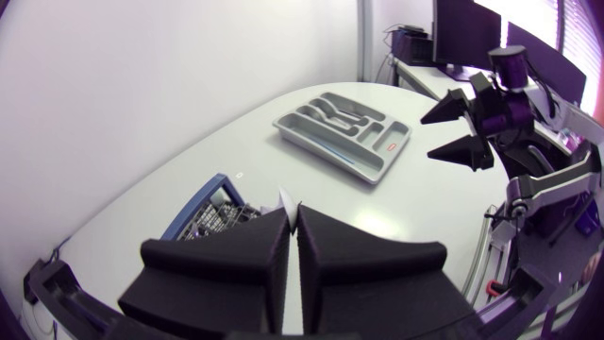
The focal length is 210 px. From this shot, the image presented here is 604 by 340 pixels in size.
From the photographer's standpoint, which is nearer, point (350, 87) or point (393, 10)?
point (350, 87)

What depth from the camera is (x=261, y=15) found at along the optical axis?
69.2cm

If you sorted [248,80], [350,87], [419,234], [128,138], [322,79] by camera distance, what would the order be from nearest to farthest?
1. [419,234]
2. [128,138]
3. [248,80]
4. [350,87]
5. [322,79]

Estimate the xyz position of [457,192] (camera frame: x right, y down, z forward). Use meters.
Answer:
(0.435, 0.101, 0.439)

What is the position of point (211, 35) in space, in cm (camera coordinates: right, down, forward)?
(-27.0, -39.4, 59.5)

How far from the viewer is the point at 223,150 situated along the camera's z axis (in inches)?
26.22

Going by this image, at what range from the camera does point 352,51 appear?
1.226 metres

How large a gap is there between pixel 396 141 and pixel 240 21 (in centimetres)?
67.1

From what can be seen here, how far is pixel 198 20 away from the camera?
53.6 cm

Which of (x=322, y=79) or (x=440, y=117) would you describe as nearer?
(x=440, y=117)

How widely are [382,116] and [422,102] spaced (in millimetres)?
312

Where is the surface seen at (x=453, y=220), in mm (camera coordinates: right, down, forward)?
(379, 157, 384)

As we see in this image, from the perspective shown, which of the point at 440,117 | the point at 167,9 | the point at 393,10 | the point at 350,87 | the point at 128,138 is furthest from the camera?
the point at 393,10

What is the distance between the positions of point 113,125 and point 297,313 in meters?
0.677

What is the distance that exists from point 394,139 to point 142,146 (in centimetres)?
80.9

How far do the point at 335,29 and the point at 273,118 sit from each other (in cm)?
68.0

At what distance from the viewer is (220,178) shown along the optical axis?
277 mm

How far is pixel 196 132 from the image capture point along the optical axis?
0.716m

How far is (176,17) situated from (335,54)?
34.95 inches

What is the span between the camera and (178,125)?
0.651m

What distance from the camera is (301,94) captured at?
2.982 feet

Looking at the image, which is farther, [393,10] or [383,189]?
[393,10]

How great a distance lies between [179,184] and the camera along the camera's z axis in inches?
22.34
